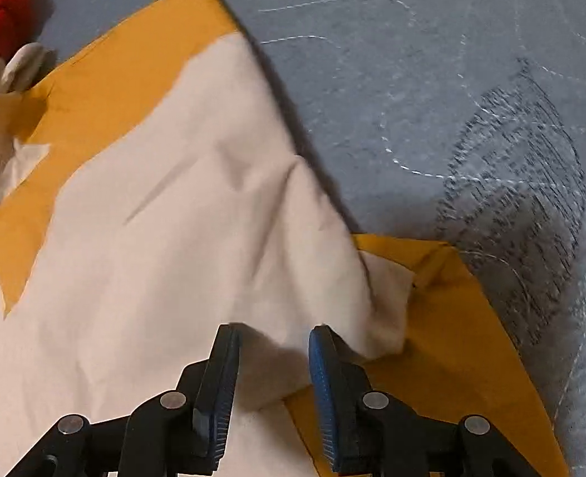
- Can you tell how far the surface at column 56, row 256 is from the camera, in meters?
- Roughly 0.167 m
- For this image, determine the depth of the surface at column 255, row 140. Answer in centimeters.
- Roughly 13.8 cm
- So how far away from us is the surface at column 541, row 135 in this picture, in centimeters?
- Roughly 11.0 cm
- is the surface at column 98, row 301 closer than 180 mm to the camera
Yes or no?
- Yes
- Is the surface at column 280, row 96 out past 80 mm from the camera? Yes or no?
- Yes
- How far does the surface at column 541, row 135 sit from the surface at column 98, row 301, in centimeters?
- Roughly 21.2 cm
